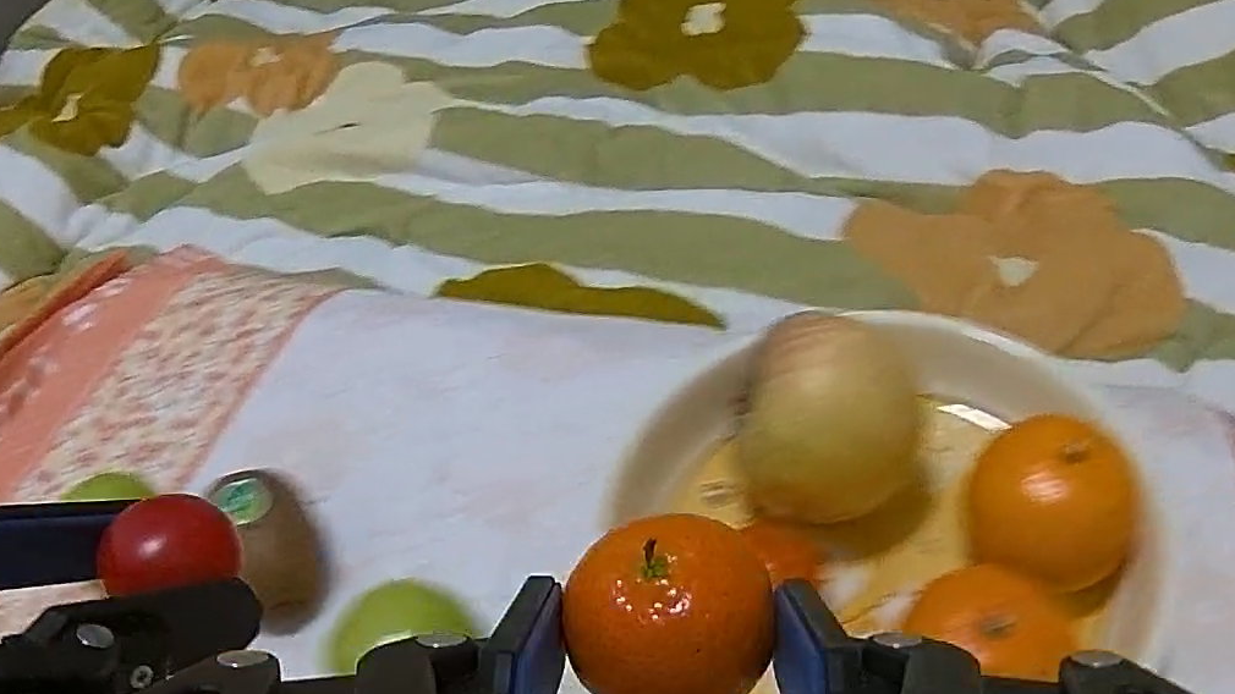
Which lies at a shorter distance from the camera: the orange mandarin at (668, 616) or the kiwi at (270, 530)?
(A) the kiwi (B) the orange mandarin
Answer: B
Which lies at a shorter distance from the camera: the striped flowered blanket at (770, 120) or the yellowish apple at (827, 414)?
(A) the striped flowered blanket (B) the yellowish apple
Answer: B
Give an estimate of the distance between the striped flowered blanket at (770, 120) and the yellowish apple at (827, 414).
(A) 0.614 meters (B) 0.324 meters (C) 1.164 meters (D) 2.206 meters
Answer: A
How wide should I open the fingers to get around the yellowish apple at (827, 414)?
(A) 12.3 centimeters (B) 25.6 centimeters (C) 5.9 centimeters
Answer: C
